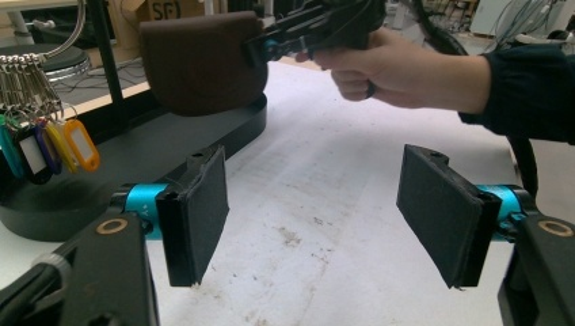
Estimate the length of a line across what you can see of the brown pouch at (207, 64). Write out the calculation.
Actual size ≈ 8.9 cm
Opposite edges: (145, 71), (247, 60)
Size in pixels = √((247 − 145)² + (71 − 60)²) = 103 px
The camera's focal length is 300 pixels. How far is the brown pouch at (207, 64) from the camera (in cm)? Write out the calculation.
Distance from the camera = focal length × actual size / size in pixels = 300 × 8.9 / 103 = 25.9 cm
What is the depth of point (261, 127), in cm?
35.8
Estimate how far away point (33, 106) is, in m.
0.21
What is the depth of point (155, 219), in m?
0.08
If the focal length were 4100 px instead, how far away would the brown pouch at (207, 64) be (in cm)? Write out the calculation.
Distance from the camera = focal length × actual size / size in pixels = 4100 × 8.9 / 103 = 354.3 cm
